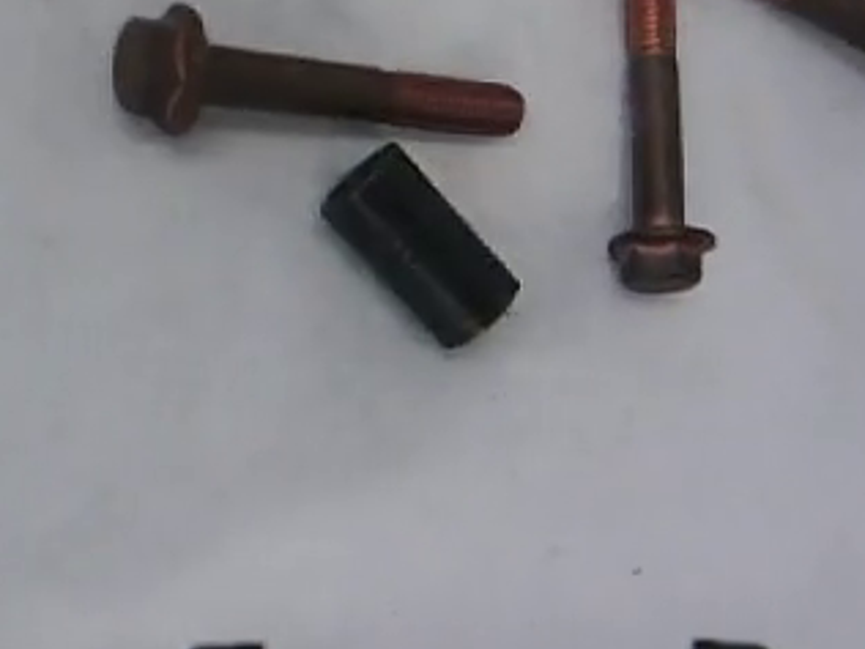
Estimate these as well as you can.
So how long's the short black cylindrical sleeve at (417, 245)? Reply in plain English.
Around 0.036 m, longest side.
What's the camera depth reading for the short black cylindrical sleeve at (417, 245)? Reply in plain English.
Looks like 0.224 m.
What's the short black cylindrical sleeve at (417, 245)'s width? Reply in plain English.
Just about 0.018 m.
